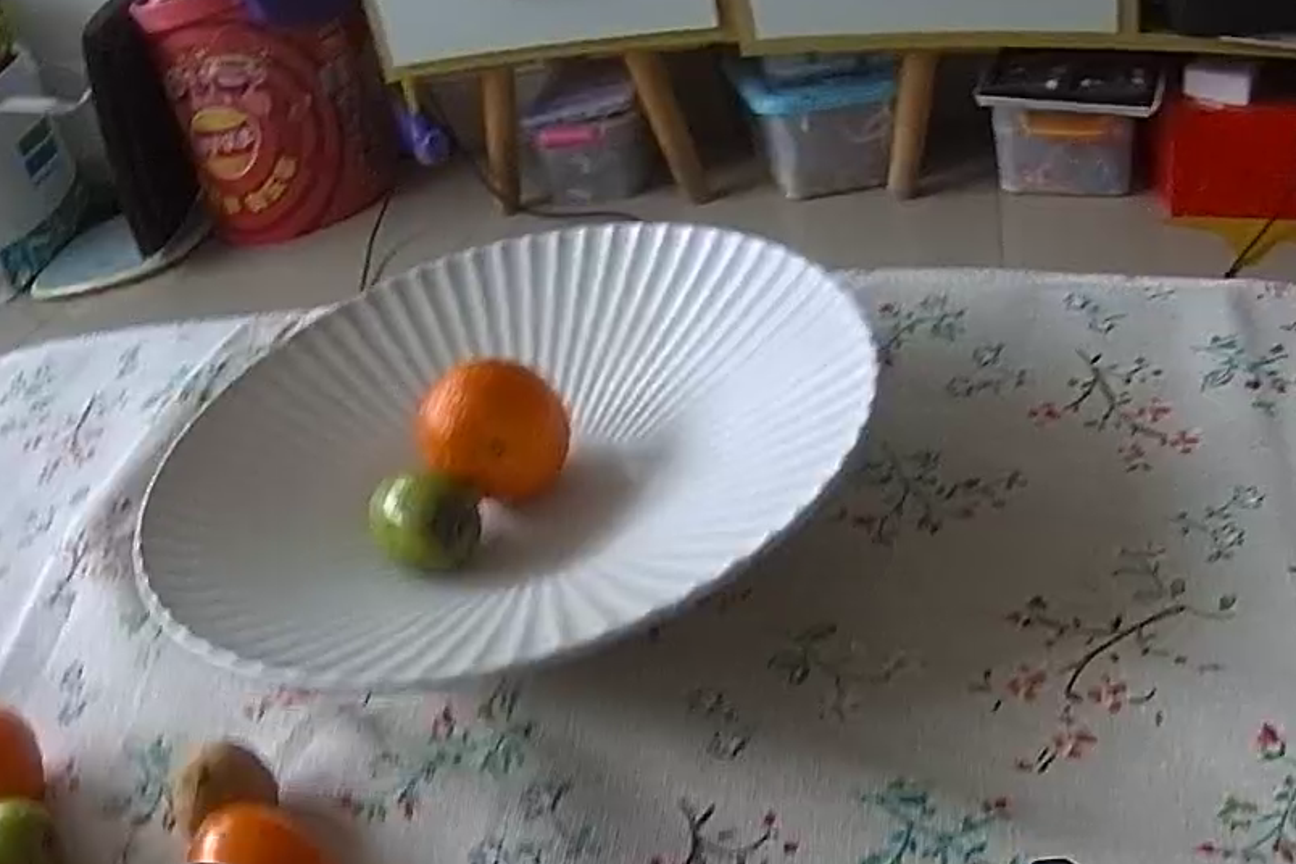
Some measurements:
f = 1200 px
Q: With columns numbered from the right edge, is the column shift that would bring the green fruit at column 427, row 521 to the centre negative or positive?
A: negative
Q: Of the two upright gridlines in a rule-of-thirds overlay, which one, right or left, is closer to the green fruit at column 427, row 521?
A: left
